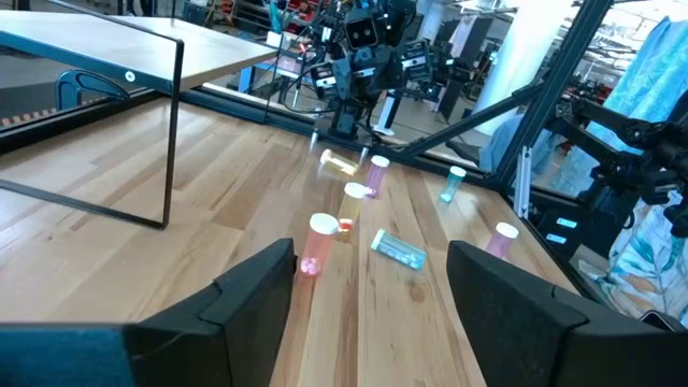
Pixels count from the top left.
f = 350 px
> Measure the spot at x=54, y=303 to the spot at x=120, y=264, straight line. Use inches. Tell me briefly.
The spot at x=54, y=303 and the spot at x=120, y=264 sit about 2.1 inches from each other.
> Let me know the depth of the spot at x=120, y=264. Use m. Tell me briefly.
The z-distance from the camera to the spot at x=120, y=264 is 0.289 metres.
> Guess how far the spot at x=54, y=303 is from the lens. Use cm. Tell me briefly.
From where the picture was taken, the spot at x=54, y=303 is about 24.1 centimetres away.
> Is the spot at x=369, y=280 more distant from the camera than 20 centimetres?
yes
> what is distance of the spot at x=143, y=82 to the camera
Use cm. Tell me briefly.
The spot at x=143, y=82 lies at roughly 28.2 centimetres from the camera.
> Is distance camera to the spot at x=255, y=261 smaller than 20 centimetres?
yes
